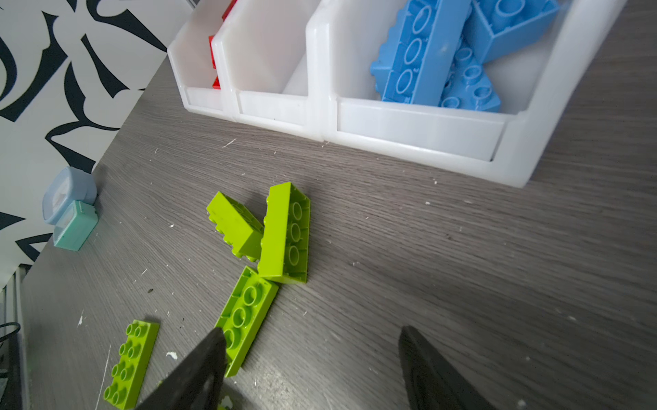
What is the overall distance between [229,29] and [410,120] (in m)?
0.184

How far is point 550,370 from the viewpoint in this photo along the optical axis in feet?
0.324

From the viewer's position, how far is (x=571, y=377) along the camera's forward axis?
3.76 inches

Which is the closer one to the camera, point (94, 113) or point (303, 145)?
point (303, 145)

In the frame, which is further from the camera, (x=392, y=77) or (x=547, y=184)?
(x=392, y=77)

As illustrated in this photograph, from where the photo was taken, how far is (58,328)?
0.323m

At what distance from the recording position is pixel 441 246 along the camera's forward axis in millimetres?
135

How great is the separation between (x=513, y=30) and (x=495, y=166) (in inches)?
2.94

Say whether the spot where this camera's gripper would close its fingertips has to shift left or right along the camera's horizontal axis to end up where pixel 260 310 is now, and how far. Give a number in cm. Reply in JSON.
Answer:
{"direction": "left", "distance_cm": 3.7}

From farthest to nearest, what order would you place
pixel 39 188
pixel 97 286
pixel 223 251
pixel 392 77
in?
pixel 39 188, pixel 97 286, pixel 223 251, pixel 392 77

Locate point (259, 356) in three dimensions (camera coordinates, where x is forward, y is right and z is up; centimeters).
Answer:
(16.4, -3.9, -10.0)

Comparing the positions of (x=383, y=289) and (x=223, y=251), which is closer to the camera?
(x=383, y=289)

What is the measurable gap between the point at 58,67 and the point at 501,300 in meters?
0.798

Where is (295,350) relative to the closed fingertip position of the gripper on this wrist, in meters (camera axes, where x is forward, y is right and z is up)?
(0.059, -0.012, -0.039)

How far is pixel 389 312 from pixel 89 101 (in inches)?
29.14

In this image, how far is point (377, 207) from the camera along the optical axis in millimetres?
163

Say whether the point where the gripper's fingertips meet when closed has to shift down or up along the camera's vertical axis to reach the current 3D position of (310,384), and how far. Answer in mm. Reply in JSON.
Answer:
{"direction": "down", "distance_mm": 52}

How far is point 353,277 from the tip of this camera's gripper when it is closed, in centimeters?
6.5

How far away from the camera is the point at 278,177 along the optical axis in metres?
0.223

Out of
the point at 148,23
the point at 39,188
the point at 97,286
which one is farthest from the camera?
the point at 148,23

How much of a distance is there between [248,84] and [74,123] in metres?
0.557

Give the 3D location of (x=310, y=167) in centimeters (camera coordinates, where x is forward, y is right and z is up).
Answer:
(20.8, -0.4, 3.3)

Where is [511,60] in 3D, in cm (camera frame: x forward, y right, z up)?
(15.2, 13.0, 9.0)

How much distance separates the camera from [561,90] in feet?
0.279

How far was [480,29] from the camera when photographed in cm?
13.0

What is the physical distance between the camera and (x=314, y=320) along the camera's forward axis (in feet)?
0.509

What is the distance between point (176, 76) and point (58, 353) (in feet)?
1.211
